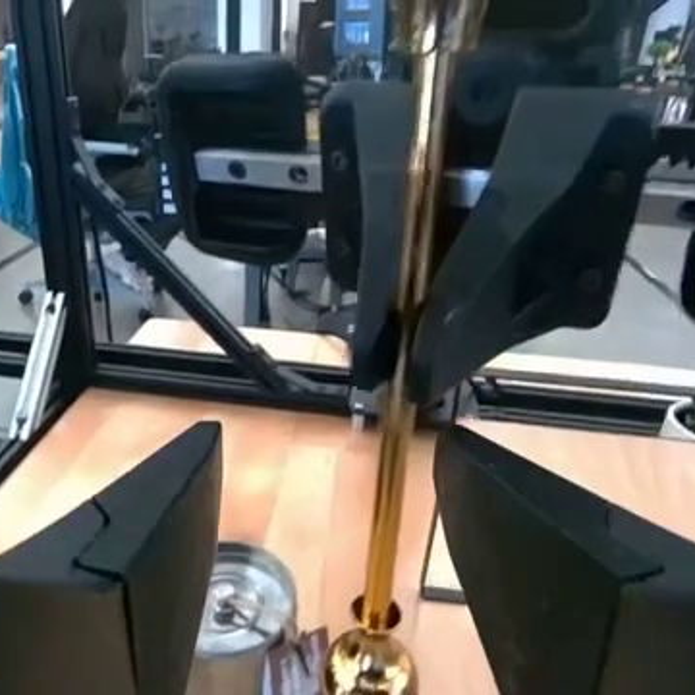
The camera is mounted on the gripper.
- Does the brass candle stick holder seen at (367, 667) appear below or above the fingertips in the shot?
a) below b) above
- a)
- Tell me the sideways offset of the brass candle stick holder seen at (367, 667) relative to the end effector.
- 1.0 cm right.
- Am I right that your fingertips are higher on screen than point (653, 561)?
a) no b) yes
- b)
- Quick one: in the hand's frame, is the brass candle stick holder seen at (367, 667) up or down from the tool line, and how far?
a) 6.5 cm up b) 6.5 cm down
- b)
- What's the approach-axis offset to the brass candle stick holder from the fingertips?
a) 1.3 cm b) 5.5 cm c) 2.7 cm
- a)
